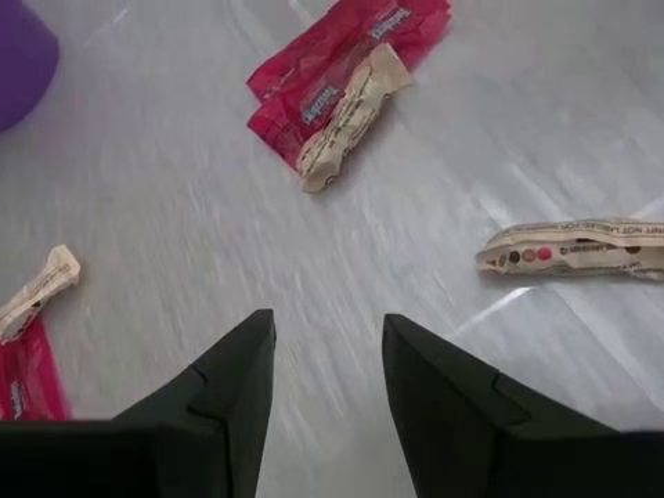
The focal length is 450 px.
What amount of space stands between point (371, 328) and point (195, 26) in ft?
0.819

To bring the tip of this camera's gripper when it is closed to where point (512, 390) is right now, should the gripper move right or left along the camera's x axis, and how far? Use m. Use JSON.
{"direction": "right", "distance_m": 0.028}

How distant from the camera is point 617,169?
0.191m

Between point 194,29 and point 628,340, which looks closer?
point 628,340

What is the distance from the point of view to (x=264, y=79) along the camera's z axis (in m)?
0.266

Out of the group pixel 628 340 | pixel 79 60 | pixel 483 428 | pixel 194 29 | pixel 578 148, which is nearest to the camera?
pixel 483 428

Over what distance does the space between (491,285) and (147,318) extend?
186 mm

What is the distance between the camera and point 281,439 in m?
0.205

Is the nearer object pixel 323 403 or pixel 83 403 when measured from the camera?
pixel 323 403

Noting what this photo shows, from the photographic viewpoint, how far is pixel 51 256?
0.272 metres

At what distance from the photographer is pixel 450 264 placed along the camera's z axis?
20.3 cm

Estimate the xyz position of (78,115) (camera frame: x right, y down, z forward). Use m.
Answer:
(-0.199, -0.105, 0.334)

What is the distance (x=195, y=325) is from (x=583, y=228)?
18.6 centimetres

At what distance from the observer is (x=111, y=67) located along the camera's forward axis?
0.336 m

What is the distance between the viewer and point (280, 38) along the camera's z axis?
10.98 inches

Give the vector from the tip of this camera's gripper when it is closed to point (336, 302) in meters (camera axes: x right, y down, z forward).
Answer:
(0.002, 0.007, 0.107)

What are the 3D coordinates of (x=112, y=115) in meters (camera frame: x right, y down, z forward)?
(-0.163, -0.099, 0.318)

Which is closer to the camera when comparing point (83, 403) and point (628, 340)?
point (628, 340)

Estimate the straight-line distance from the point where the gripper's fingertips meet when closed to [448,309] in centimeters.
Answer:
10.1

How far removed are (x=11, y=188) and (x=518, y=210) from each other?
1.206 ft

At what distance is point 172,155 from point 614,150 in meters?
0.238

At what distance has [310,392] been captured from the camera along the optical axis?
0.681 feet

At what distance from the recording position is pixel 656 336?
0.170 metres

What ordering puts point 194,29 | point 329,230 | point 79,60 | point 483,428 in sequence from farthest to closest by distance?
point 79,60
point 194,29
point 329,230
point 483,428

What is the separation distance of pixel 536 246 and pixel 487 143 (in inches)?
2.35

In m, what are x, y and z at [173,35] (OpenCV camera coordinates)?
(-0.116, -0.157, 0.319)

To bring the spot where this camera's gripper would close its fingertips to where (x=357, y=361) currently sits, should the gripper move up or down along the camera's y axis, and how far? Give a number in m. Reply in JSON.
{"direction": "down", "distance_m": 0.032}
